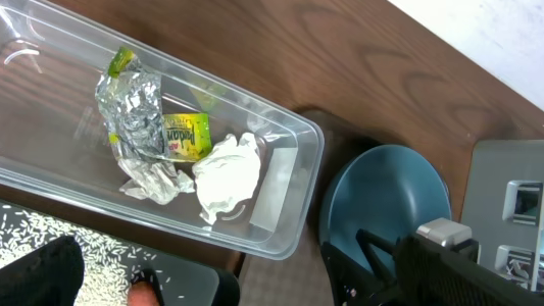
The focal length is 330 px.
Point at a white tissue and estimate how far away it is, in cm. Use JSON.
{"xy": [226, 171], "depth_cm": 35.2}
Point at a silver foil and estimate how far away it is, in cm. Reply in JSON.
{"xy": [128, 94], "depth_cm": 27.4}
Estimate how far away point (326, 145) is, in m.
0.438
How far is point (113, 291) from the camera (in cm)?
32.8
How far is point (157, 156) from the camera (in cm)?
30.6
